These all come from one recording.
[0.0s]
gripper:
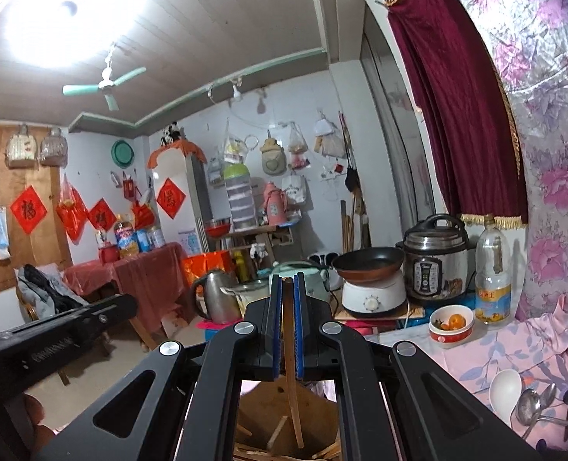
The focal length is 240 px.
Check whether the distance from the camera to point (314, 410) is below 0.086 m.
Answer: No.
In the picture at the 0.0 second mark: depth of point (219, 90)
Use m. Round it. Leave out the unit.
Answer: 2.1
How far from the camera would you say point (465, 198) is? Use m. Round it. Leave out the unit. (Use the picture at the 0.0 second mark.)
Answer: 0.7
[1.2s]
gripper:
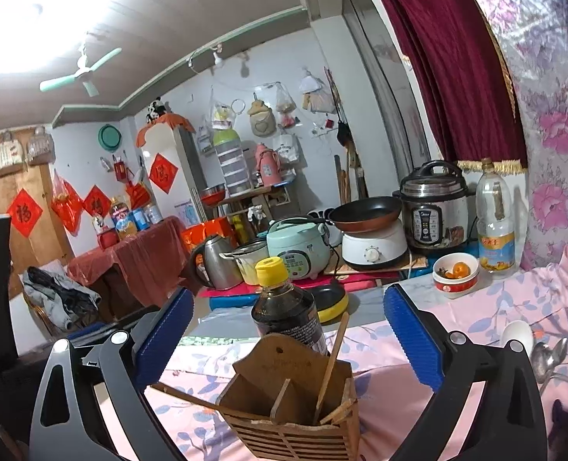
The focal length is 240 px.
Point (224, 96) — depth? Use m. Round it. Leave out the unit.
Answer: 2.2
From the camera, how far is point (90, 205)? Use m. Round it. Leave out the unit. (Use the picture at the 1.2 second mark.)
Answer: 1.9
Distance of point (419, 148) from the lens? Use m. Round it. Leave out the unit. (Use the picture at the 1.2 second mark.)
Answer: 1.8
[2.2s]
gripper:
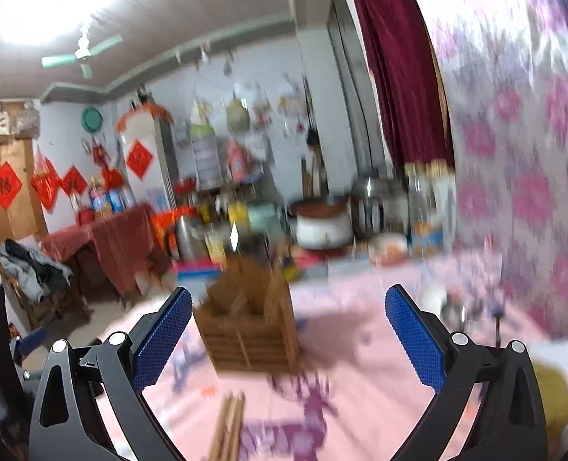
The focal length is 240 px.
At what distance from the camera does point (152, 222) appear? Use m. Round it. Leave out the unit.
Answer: 2.0
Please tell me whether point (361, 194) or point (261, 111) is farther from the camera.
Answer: point (261, 111)
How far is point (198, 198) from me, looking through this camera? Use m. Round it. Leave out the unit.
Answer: 2.3
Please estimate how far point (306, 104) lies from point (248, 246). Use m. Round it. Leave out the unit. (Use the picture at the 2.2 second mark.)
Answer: 2.2
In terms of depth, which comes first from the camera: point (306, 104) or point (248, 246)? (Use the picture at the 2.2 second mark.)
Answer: point (248, 246)
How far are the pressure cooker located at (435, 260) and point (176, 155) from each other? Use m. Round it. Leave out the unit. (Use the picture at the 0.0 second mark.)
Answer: 2.4
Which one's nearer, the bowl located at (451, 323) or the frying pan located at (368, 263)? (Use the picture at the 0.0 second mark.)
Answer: bowl
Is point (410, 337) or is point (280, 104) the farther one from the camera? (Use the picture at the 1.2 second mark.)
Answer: point (280, 104)
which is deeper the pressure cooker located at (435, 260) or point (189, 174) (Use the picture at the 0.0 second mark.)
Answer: point (189, 174)
